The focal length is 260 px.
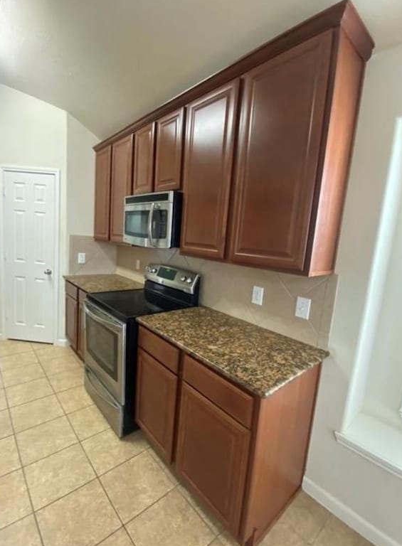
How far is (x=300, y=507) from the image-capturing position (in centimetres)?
152

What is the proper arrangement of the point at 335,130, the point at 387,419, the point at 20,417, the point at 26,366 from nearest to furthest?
the point at 335,130 → the point at 387,419 → the point at 20,417 → the point at 26,366

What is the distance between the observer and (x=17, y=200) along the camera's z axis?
122 inches

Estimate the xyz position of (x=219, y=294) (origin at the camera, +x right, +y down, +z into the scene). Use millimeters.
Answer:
(144, 169, 2058)

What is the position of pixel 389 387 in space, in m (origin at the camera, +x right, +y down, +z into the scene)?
(1.09, 0.66, 1.54)

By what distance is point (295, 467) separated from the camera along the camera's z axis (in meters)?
1.52

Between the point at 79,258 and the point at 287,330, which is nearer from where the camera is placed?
the point at 287,330

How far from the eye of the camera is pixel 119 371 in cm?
186

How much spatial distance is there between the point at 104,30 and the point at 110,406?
2.58m

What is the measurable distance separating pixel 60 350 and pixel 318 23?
3664mm

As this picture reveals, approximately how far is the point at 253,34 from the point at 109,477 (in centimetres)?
266

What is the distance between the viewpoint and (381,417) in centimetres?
156

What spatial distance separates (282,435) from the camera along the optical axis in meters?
1.31

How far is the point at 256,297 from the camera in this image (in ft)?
5.91

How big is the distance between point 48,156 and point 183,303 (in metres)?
2.46

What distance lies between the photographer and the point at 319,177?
119cm

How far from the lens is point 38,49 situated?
6.96 feet

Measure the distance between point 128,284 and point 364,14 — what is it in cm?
273

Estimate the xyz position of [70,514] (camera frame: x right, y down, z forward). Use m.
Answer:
(-0.69, 1.27, 1.39)

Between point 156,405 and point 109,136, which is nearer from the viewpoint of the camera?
point 156,405

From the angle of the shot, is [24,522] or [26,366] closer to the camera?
[24,522]

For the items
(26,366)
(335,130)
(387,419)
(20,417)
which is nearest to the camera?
(335,130)

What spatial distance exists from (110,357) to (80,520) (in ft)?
2.91
